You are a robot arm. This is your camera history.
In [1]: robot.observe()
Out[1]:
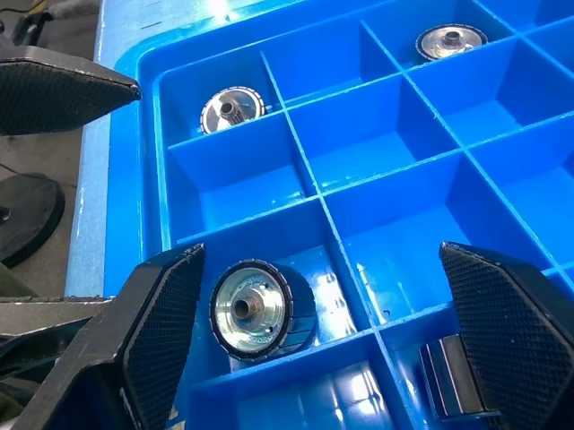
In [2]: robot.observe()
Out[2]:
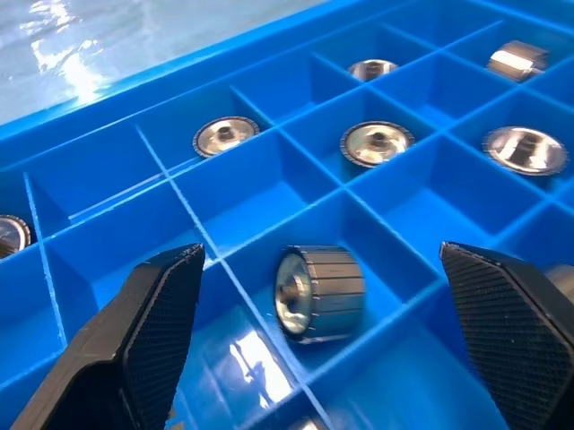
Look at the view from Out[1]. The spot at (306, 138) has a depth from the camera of one hundred seventy-two millimetres.
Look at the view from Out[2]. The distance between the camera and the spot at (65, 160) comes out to one hundred fifty-eight millimetres.
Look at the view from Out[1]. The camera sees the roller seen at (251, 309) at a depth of one hundred twenty millimetres.
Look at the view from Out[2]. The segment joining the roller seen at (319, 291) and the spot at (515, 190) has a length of ninety millimetres.
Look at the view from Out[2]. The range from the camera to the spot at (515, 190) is one hundred forty millimetres.
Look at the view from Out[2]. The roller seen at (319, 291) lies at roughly one hundred twenty millimetres from the camera.
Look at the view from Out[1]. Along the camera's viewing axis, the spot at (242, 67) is one hundred eighty-six millimetres out.
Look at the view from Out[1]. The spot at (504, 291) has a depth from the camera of seventy-five millimetres.
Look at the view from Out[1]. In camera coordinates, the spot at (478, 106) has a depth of one hundred eighty-one millimetres.
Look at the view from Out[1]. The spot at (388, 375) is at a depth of ninety-nine millimetres.
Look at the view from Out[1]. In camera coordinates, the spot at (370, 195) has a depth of one hundred thirty-five millimetres.
